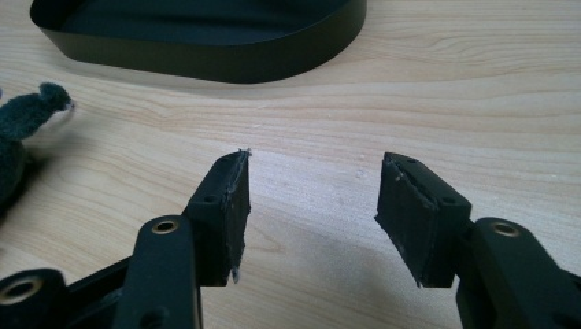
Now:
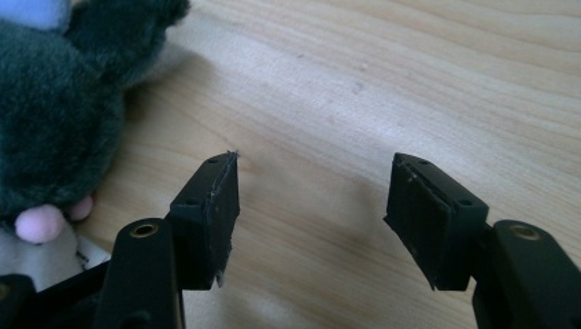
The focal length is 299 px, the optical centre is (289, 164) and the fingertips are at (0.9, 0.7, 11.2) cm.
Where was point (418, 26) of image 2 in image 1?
[401, 121]
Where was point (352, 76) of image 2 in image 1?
[354, 165]
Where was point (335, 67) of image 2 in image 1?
[339, 161]
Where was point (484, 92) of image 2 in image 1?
[472, 159]
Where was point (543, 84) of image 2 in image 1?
[526, 145]
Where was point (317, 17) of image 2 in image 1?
[319, 129]
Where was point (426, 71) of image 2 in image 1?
[415, 152]
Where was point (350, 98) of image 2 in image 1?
[354, 181]
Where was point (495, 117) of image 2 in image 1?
[489, 177]
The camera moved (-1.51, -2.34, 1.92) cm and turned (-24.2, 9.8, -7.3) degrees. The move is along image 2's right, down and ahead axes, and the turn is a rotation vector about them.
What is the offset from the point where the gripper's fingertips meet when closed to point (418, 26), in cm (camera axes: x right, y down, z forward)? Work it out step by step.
Same point in image 1: (401, 121)
Lens distortion: small
Without the rotation = (401, 121) rotated by (24.2, -9.8, 7.3) degrees = (371, -5)
Parallax in x = 371 - 418 = -47 px
Pixels from centre = 371 - 289 = 82 px
Depth = (focal length × move right - pixels from centre × move ahead) / parallax = (299 × (-1.51) - 82 × 1.92) / (-47) = (-451.49 - 157.44) / (-47) = -608.93 / (-47) = 13.0 cm
Right of the camera = (x - centre x) × depth / focal length = (418 - 289) × 13.0 / 299 = 5.6 cm
Down from the camera = (y - centre y) × depth / focal length = (26 - 164) × 13.0 / 299 = -6.0 cm
From the fingertips = (right, down, depth) - fingertips = (5.6, -6.0, 13.0) - (0.9, 0.7, 11.2) = (4.7, -6.7, 1.8) cm
Between the fingers? no
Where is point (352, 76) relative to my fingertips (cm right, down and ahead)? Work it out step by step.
Same point in image 1: (354, 165)
Lens distortion: small
Without the rotation = (354, 165) rotated by (24.2, -9.8, 7.3) degrees = (312, 38)
Parallax in x = 312 - 352 = -40 px
Pixels from centre = 312 - 289 = 23 px
Depth = (focal length × move right - pixels from centre × move ahead) / parallax = (299 × (-1.51) - 23 × 1.92) / (-40) = (-451.49 - 44.16) / (-40) = -495.65 / (-40) = 12.4 cm
Right of the camera = (x - centre x) × depth / focal length = (352 - 289) × 12.4 / 299 = 2.6 cm
Down from the camera = (y - centre y) × depth / focal length = (76 - 164) × 12.4 / 299 = -3.6 cm
From the fingertips = (right, down, depth) - fingertips = (2.6, -3.6, 12.4) - (0.9, 0.7, 11.2) = (1.7, -4.3, 1.2) cm
Between the fingers? no
